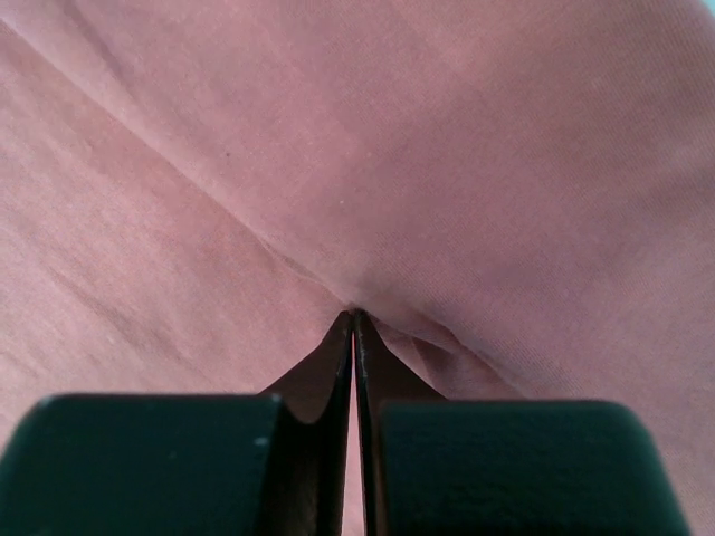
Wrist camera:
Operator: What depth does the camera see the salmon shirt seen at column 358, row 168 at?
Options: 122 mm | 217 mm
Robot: 122 mm
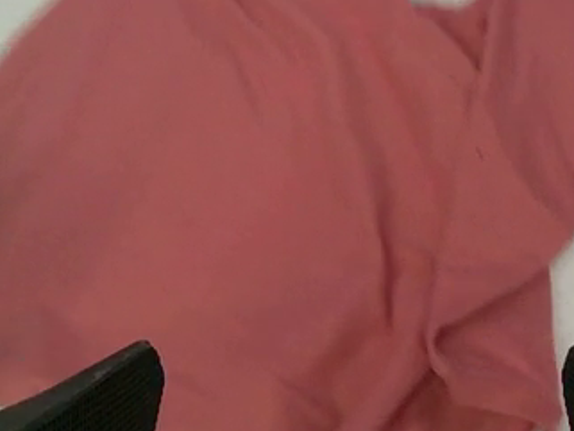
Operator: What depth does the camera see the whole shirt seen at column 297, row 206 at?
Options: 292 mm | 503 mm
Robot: 503 mm
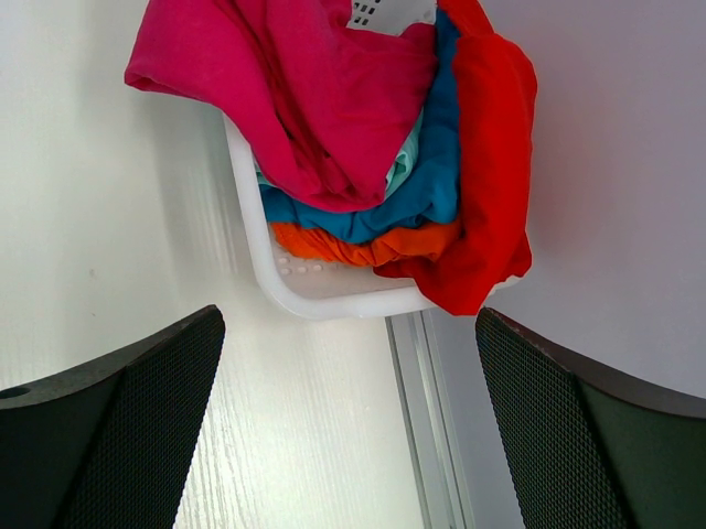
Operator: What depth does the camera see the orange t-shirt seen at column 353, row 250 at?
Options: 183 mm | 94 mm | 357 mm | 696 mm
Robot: 357 mm
